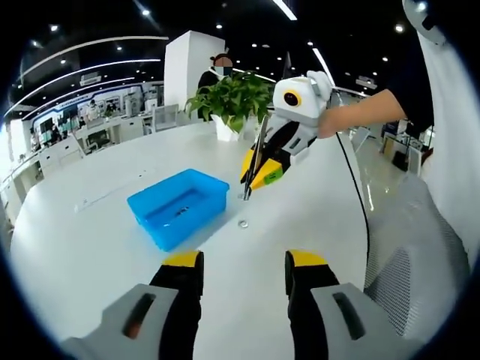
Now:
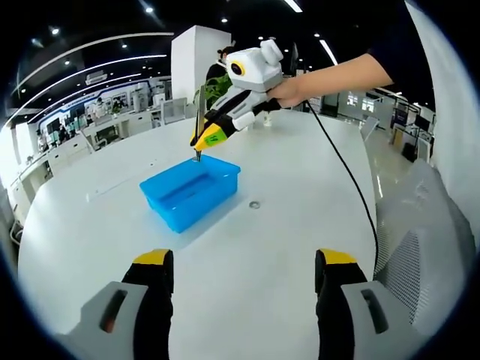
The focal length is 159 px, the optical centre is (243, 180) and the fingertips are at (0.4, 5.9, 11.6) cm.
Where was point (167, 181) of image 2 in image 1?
[155, 196]
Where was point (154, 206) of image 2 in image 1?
[141, 223]
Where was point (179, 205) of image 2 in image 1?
[167, 223]
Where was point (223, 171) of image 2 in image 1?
[212, 188]
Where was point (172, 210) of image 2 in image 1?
[160, 228]
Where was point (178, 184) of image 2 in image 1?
[166, 200]
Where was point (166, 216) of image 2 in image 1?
[154, 233]
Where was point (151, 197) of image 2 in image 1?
[139, 213]
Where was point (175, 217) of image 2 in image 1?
[162, 235]
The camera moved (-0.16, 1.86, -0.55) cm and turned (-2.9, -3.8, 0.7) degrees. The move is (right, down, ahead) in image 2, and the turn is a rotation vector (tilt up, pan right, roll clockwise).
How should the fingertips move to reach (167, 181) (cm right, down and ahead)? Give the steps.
Same point in image 1: (155, 196)
Lens distortion: too large to triangulate
Depth ≈ 30.3 cm
Right of the camera ≈ -15.7 cm
Down from the camera ≈ 0.1 cm
From the fingertips = (right, down, depth) - fingertips = (-15.7, 0.1, 30.3) - (0.4, 5.9, 11.6) = (-16.1, -5.8, 18.7) cm
Between the fingers? no
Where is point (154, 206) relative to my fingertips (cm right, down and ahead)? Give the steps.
Same point in image 1: (141, 223)
Lens distortion: too large to triangulate
Depth ≈ 24.0 cm
Right of the camera ≈ -15.4 cm
Down from the camera ≈ 4.4 cm
From the fingertips = (right, down, depth) - fingertips = (-15.4, 4.4, 24.0) - (0.4, 5.9, 11.6) = (-15.8, -1.5, 12.4) cm
Between the fingers? no
